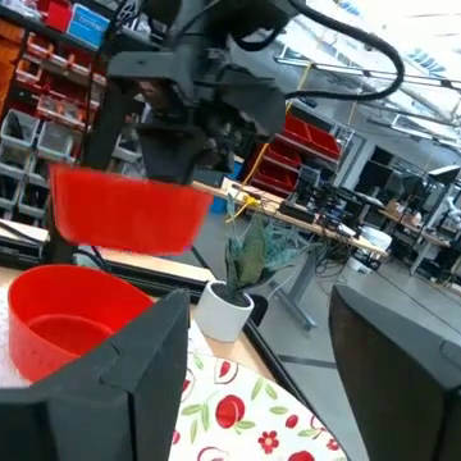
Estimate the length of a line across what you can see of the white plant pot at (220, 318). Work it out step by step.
Actual size ≈ 9.0 cm
Edge pixels: (200, 301), (244, 323)
Apparent size = √((244 − 200)² + (323 − 301)²) = 49 px
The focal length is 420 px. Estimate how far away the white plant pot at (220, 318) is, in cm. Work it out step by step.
Distance from the camera = focal length × actual size ÷ apparent size = 420 × 9.0 ÷ 49 = 77.1 cm
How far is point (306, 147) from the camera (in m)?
5.136
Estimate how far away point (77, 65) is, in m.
2.313
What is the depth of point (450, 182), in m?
5.401
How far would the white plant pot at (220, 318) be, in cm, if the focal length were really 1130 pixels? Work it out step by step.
Distance from the camera = focal length × actual size ÷ apparent size = 1130 × 9.0 ÷ 49 = 207.6 cm
